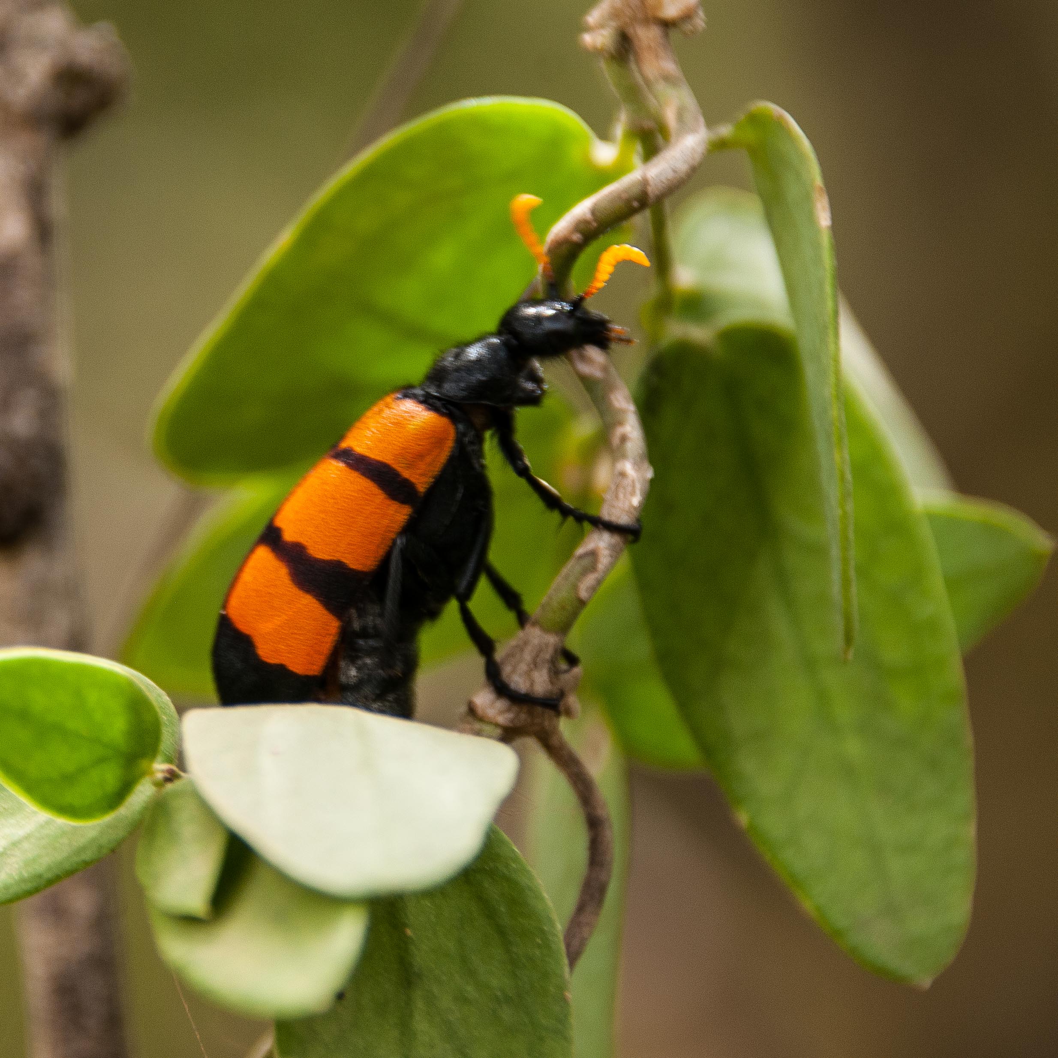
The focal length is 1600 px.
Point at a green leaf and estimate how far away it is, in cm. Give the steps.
Pixel: (781, 669)
Opposite edges: (701, 341), (924, 975)
Size in the image = sqrt((924 - 701)^2 + (975 - 341)^2) = 672 px
Actual size ≈ 2.9 cm
Distance from the camera = focal length * actual size / size in the image = 1600 * 2.9 / 672 = 6.9 cm
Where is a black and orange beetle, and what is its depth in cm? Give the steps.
Pixel: (403, 521)
Opposite edges: (247, 702), (619, 245)
Size in the image = sqrt((619 - 247)^2 + (702 - 245)^2) = 589 px
Actual size ≈ 2.9 cm
Distance from the camera = focal length * actual size / size in the image = 1600 * 2.9 / 589 = 7.9 cm
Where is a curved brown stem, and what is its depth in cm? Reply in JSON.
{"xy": [596, 842], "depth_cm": 6.6}
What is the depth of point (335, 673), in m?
0.079
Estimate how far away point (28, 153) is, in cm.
8.5
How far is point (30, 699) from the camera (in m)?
0.054
